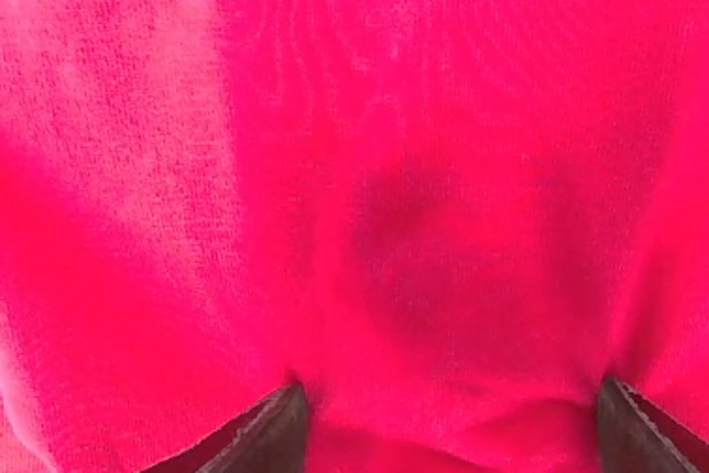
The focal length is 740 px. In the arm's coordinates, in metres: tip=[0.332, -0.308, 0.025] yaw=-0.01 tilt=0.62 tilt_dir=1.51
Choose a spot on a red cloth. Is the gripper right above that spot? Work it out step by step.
Red cloth: pixel (439, 141)
Going straight down, the gripper lands at: (448, 404)
Offset right in the picture ≈ -0.002 m
Offset up in the picture ≈ 0.052 m
Picture right, in the arm's axes = (cos(yaw), sin(yaw)) = (cos(-0.01), sin(-0.01)) = (1.000, -0.010)
Picture up, in the arm's axes = (-sin(yaw), cos(yaw)) = (0.010, 1.000)
Move = offset right × picture right + offset up × picture up = -0.002 × (1.000, -0.010) + 0.052 × (0.010, 1.000) = (-0.001, 0.052) m
Goal = tip + move = (0.332, -0.308) + (-0.001, 0.052) = (0.331, -0.256) m
Length of the move = √((-0.001)² + 0.052²) = 0.052 m
Lined up (within 0.02 m)? 0.052 ≥ 0.02, so no
